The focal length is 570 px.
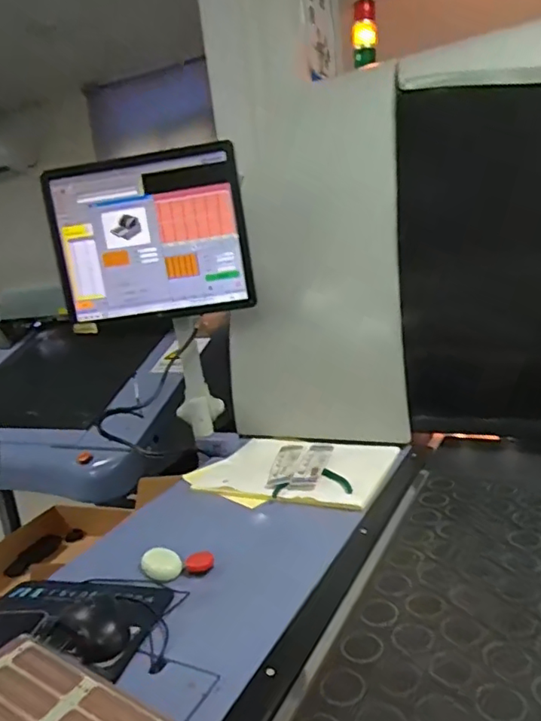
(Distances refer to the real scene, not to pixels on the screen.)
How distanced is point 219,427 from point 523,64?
111.1 centimetres

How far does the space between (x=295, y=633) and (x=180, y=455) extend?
1.400 m

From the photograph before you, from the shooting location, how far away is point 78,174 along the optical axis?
3.729 feet

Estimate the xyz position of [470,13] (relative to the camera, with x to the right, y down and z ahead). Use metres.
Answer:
(0.538, -0.935, 1.525)

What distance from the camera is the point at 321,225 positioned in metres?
1.366

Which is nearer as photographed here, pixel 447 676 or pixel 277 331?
pixel 447 676

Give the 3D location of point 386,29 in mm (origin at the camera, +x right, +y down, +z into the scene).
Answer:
(364, -1043, 1788)

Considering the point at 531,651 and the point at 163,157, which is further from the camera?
the point at 163,157

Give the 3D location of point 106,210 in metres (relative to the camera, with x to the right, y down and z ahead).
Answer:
(-0.318, -0.292, 1.101)

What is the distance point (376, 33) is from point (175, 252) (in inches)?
49.91

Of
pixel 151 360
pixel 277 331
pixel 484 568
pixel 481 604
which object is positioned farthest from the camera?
pixel 151 360

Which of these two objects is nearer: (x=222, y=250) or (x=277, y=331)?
(x=222, y=250)

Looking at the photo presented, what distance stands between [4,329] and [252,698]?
2.248 meters

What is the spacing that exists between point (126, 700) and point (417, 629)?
0.315 metres

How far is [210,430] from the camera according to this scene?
121.9 cm

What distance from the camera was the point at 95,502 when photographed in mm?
1777

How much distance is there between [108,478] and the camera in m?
1.757

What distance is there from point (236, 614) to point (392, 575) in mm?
190

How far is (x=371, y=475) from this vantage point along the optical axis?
97.5cm

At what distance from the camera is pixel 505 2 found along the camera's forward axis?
1.489 m

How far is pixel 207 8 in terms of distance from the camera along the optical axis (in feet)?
6.874

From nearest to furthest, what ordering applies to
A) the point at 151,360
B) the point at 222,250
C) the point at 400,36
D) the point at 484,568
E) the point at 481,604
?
the point at 481,604
the point at 484,568
the point at 222,250
the point at 400,36
the point at 151,360

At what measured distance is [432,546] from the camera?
2.424 feet
